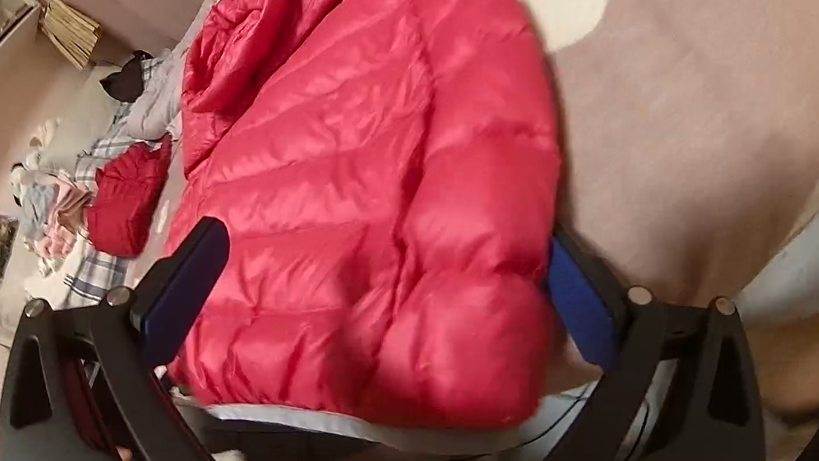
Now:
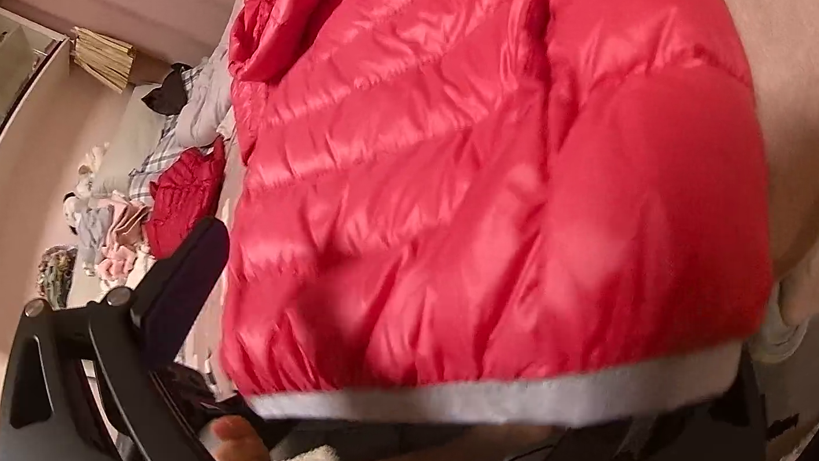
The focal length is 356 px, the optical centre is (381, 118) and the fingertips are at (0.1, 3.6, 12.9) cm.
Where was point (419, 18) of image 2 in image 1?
[343, 108]
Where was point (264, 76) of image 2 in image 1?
[213, 110]
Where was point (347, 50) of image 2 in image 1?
[282, 121]
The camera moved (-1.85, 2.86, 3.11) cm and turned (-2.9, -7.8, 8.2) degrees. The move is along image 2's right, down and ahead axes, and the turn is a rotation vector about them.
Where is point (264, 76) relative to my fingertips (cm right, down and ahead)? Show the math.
Same point in image 1: (213, 110)
Lens distortion: too large to triangulate
Depth ≈ 29.5 cm
Right of the camera ≈ -10.1 cm
Down from the camera ≈ -3.6 cm
Offset = (right, down, depth) - fingertips = (-10.1, -3.6, 29.5) - (0.1, 3.6, 12.9) = (-10.2, -7.2, 16.6) cm
Between the fingers? no
